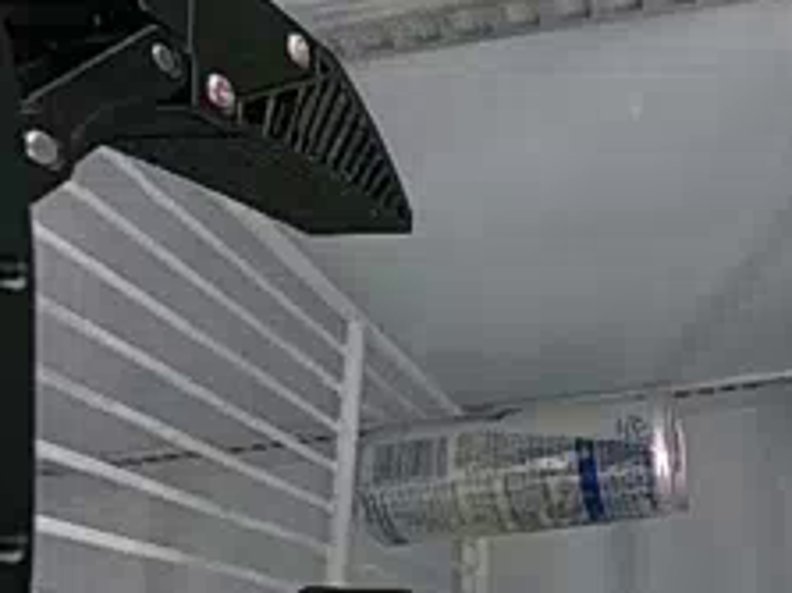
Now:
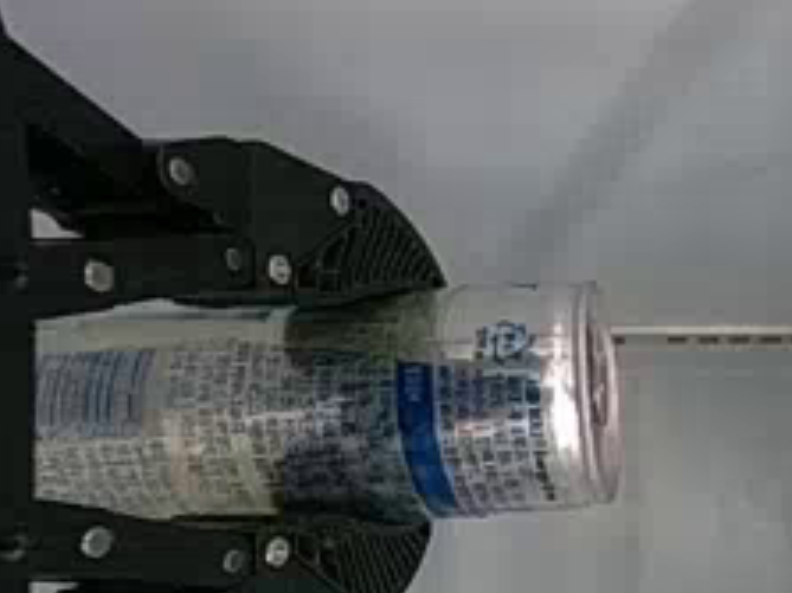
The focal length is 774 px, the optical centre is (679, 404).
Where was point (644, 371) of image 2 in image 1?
[777, 405]
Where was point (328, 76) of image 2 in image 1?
[585, 242]
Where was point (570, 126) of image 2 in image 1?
[732, 249]
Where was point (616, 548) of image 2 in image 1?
[769, 544]
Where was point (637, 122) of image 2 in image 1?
[776, 241]
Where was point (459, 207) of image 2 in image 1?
[651, 307]
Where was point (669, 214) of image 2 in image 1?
out of view
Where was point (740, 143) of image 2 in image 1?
out of view
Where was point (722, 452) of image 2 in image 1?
out of view
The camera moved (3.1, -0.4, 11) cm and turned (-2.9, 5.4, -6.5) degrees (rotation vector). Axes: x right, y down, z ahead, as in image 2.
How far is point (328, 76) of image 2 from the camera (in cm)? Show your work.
In image 1: (585, 242)
Lens distortion: small
Without the rotation = (585, 242) rotated by (2.9, -5.4, 6.5) degrees = (530, 184)
Shift in x = 530 − 328 = 202 px
Pixels from centre = 530 − 679 = -149 px
Depth = (focal length × move right − pixels from centre × move ahead) ÷ shift = (774 × 3.1 − (-149) × 11) ÷ 202 = (2399.4 − (-1639)) ÷ 202 = 4038.4 ÷ 202 = 20.0 cm
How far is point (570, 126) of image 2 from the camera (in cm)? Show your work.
In image 1: (732, 249)
Lens distortion: small
Without the rotation = (732, 249) rotated by (2.9, -5.4, 6.5) degrees = (679, 211)
Shift in x = 679 − 570 = 109 px
Pixels from centre = 679 − 679 = 0 px
Depth = (focal length × move right − pixels from centre × move ahead) ÷ shift = (774 × 3.1 − 0 × 11) ÷ 109 = (2399.4 − 0) ÷ 109 = 2399.4 ÷ 109 = 22.0 cm
